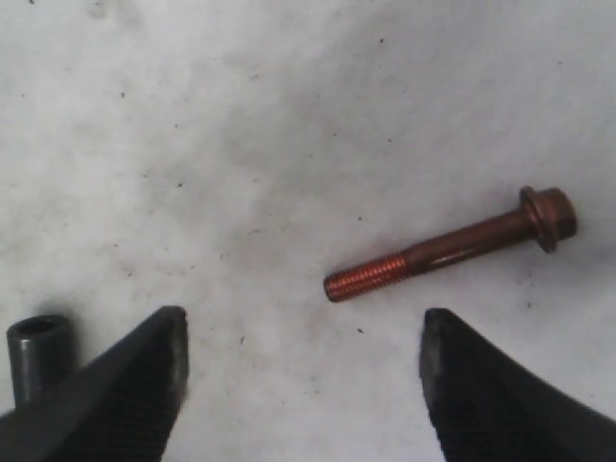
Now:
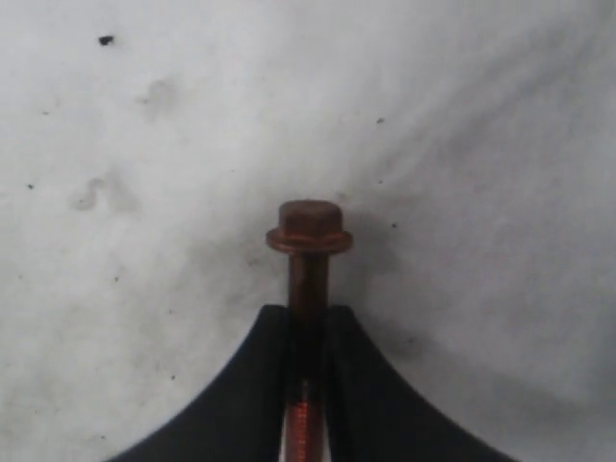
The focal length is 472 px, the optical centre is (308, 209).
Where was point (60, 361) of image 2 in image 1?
[63, 169]
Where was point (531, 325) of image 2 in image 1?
[482, 124]
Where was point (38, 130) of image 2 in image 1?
out of view
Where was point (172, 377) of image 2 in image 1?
[175, 181]
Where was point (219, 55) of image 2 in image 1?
out of view
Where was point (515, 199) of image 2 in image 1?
[479, 17]
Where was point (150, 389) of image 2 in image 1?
[155, 192]
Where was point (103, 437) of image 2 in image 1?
[108, 238]
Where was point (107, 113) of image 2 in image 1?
out of view
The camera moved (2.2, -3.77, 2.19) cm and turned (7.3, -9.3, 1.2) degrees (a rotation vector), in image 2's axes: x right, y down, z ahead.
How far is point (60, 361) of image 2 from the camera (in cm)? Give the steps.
In image 1: (63, 169)
Lens distortion: small
Corrected for the turn = (63, 169) rotated by (-7.3, 9.3, -1.2) degrees = (154, 234)
Disparity in y = 234 − 361 = -127 px
Pixels from centre = 234 − 209 = 25 px
Depth = (focal length × move down − pixels from centre × move ahead) / disparity = (472 × (-3.77) − 25 × 2.19) / (-127) = (-1779.44 − 54.75) / (-127) = -1834.19 / (-127) = 14.4 cm
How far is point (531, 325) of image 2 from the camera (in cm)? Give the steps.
In image 1: (482, 124)
Lens distortion: small
Corrected for the turn = (482, 124) rotated by (-7.3, 9.3, -1.2) degrees = (570, 176)
Disparity in y = 176 − 325 = -149 px
Pixels from centre = 176 − 209 = -33 px
Depth = (focal length × move down − pixels from centre × move ahead) / disparity = (472 × (-3.77) − (-33) × 2.19) / (-149) = (-1779.44 − (-72.27)) / (-149) = -1707.17 / (-149) = 11.5 cm
